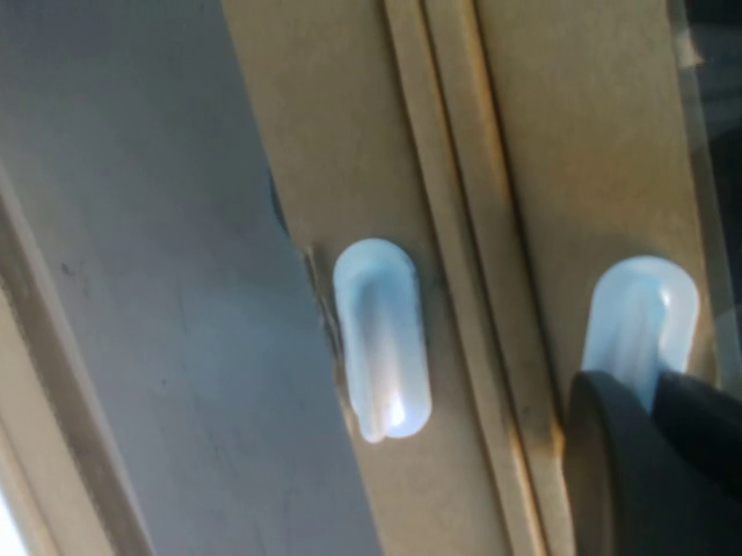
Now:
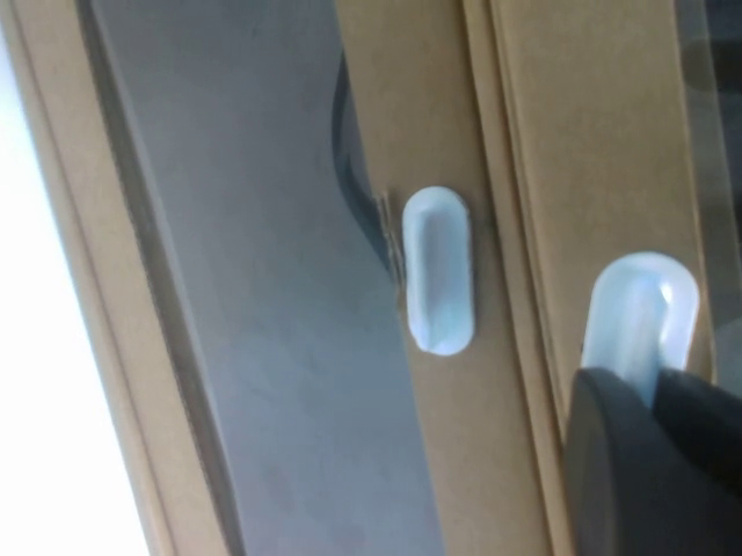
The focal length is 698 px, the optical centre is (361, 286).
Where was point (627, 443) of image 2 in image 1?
on the gripper
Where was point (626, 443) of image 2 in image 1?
on the gripper
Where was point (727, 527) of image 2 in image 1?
on the gripper
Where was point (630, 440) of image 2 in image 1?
on the gripper
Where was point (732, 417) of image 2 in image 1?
on the gripper
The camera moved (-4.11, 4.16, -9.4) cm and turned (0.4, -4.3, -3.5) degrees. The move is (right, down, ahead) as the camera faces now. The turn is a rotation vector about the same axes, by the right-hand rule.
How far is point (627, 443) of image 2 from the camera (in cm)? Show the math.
Same point in image 1: it moves with the camera, so can't triangulate
Depth by eye: about 7.6 cm
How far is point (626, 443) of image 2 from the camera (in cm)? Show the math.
Same point in image 1: it moves with the camera, so can't triangulate
Depth by eye: about 7.6 cm
